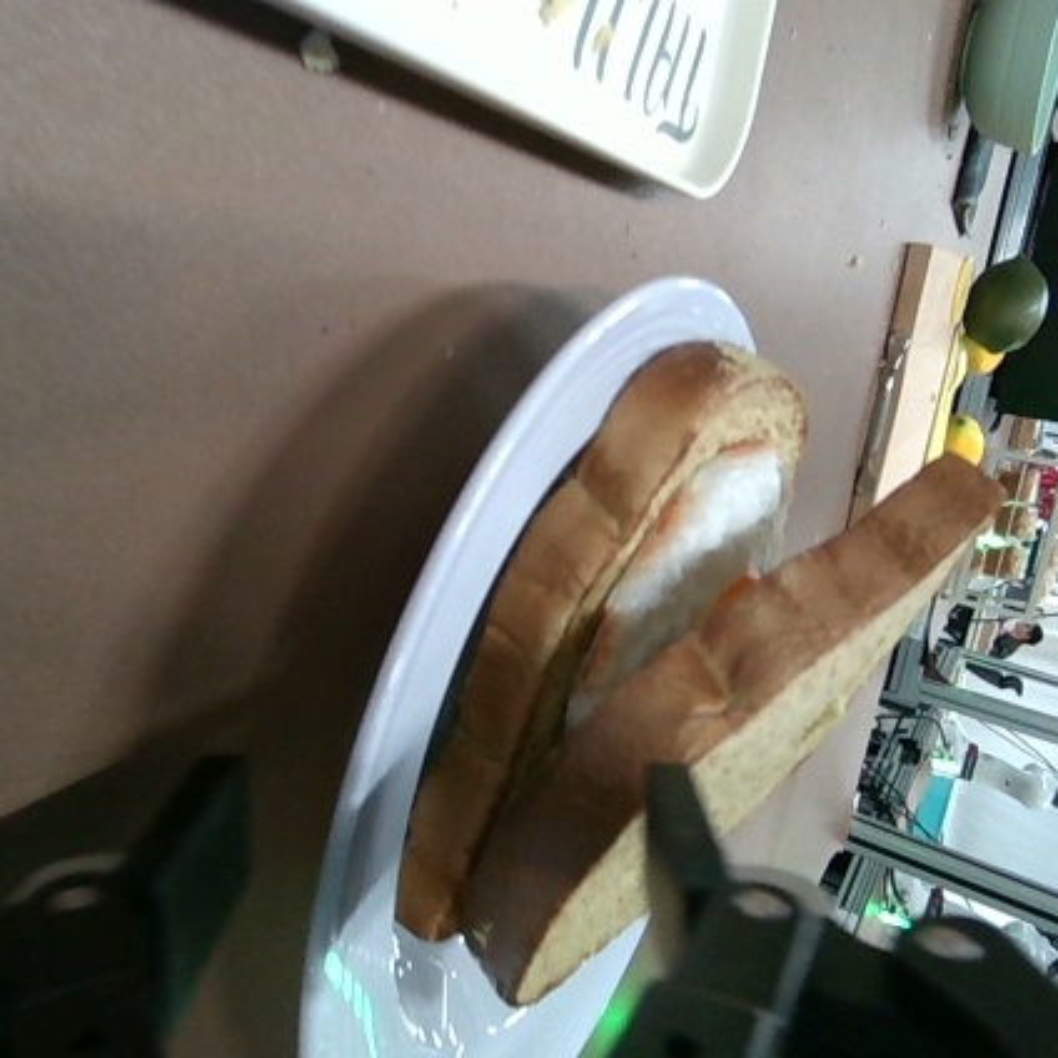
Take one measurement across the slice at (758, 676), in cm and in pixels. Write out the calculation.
True span ≈ 15.2 cm
Opposite edges: (475, 947), (974, 472)
Apparent span = sqrt((974 - 475)^2 + (947 - 472)^2) = 689 px
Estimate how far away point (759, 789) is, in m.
0.242
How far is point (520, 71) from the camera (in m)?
0.193
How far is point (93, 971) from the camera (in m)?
0.094
